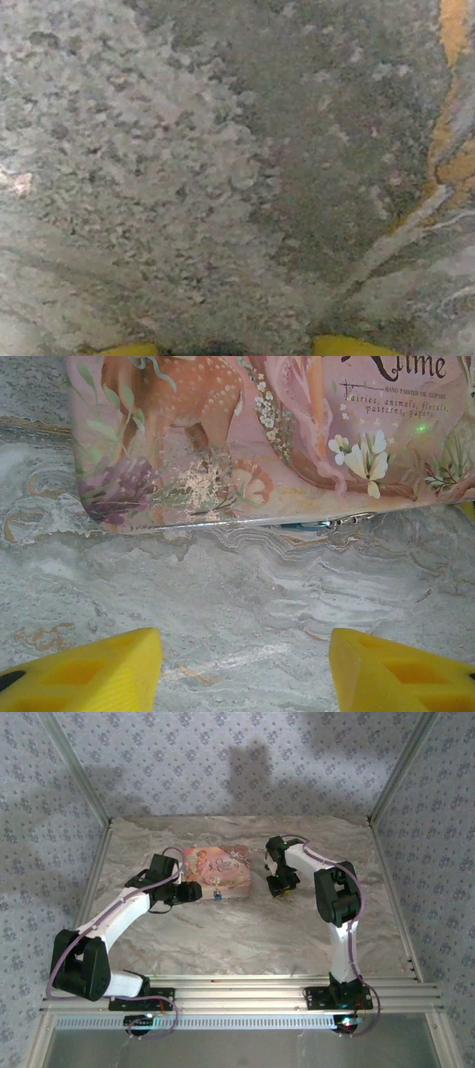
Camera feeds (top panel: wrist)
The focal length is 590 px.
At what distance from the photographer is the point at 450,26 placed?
0.07 metres

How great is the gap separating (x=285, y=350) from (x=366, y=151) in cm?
3.7

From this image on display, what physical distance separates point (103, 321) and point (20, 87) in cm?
3.9

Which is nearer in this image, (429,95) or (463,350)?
(429,95)

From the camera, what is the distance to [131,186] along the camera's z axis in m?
0.08

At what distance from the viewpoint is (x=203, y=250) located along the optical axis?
8.4 cm

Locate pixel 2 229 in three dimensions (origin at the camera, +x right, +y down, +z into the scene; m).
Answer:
(-0.033, 0.007, 0.082)

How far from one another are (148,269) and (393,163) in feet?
0.12

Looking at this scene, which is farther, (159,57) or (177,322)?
(177,322)

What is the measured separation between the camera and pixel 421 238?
0.08 metres

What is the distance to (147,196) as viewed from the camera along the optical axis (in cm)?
8.0

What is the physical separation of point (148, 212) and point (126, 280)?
0.49 inches

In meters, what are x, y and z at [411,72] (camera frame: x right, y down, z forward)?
(0.021, -0.013, 0.071)

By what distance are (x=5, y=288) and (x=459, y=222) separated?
67mm

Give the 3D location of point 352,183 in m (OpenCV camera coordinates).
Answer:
(0.015, 0.001, 0.079)

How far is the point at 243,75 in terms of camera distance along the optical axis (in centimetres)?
7.1

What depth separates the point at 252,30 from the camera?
0.225 ft

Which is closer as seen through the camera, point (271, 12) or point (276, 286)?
point (271, 12)

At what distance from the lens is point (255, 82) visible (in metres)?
0.07

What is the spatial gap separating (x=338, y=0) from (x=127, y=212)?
4.0cm

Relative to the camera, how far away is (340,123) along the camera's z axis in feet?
0.24
